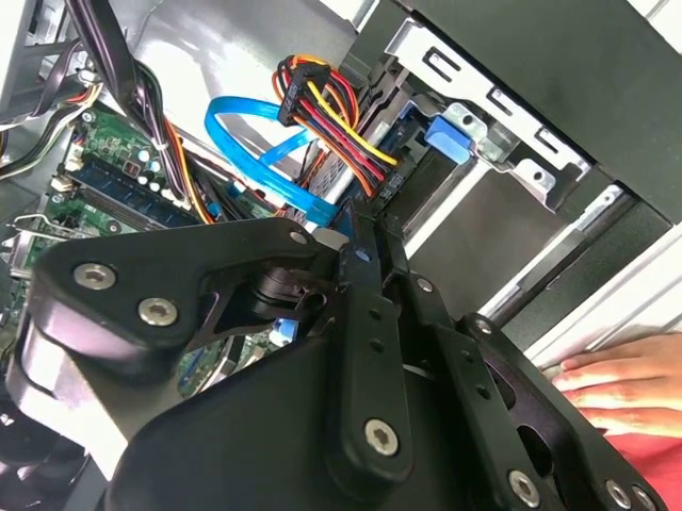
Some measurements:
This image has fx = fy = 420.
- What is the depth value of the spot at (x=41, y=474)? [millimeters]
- Around 309 millimeters.
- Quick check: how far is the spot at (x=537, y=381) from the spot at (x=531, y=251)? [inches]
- Roughly 3.2 inches in a straight line.
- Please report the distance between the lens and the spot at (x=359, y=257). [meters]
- Estimated at 0.126 meters.
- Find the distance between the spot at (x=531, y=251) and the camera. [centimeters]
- Around 17.7 centimeters.
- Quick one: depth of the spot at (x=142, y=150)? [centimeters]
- Its depth is about 29.4 centimeters.
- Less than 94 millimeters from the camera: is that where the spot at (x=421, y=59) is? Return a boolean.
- False
